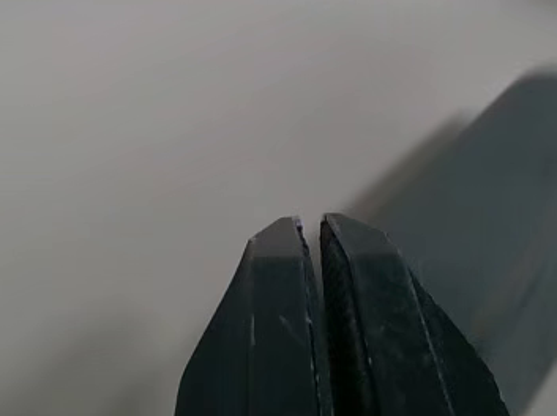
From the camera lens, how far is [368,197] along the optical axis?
0.216m

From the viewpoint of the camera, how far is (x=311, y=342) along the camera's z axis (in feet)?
0.222

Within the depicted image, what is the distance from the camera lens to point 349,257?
80 mm

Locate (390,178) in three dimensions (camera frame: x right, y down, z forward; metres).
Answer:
(0.040, -0.011, 0.225)

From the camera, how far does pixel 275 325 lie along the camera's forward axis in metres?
0.069

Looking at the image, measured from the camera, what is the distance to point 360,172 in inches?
8.92

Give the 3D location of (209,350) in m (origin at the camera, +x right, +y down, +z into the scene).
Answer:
(-0.008, 0.016, 0.068)

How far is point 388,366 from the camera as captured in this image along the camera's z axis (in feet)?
0.213

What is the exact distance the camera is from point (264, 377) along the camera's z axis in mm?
63

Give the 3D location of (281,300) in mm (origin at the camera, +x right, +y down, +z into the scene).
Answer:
(0, 11, 73)

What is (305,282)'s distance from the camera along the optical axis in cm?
7.5

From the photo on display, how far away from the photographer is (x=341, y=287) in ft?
0.252
